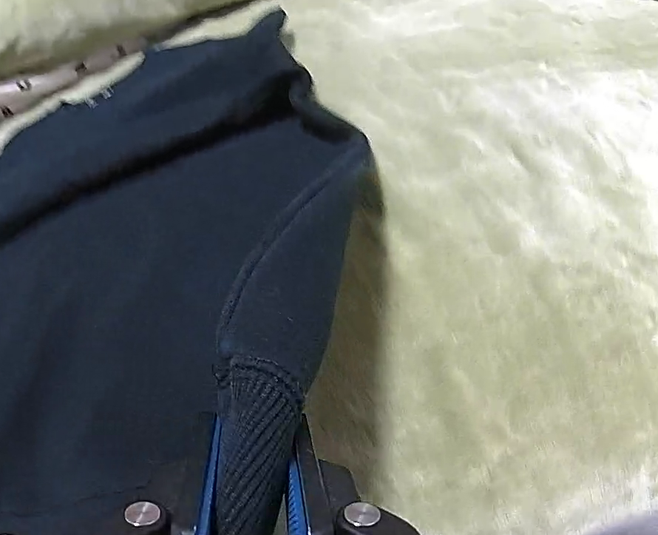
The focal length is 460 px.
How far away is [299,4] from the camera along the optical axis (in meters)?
0.606

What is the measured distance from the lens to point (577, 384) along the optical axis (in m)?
0.179

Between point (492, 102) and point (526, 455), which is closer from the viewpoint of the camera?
point (526, 455)

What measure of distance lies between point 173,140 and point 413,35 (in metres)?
0.276

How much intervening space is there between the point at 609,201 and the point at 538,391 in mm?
134

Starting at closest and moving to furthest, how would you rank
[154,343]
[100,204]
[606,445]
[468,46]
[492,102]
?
[606,445]
[154,343]
[492,102]
[100,204]
[468,46]

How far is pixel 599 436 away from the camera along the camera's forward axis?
6.45 inches

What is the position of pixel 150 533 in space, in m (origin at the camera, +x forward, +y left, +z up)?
(0.064, 0.029, -0.046)

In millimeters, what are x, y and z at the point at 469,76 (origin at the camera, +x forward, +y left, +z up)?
(358, -126, 164)

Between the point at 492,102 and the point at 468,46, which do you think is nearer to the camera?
the point at 492,102

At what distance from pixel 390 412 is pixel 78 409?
0.566 ft

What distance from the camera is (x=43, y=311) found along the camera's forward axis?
0.281 metres

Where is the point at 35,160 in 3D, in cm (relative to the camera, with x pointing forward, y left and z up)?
(45.7, 34.5, 13.9)

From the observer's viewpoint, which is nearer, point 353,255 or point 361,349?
point 361,349

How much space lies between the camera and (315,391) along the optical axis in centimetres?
20.7

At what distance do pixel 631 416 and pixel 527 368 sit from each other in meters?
0.057

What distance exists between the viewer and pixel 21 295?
0.302 m

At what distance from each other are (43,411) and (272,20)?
46.3 centimetres

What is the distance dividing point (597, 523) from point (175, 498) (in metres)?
0.172

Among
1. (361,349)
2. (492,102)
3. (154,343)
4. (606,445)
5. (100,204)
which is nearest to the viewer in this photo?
(606,445)

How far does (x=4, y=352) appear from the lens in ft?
0.866

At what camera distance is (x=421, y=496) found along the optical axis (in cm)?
16.8

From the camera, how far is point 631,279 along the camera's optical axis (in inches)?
7.99
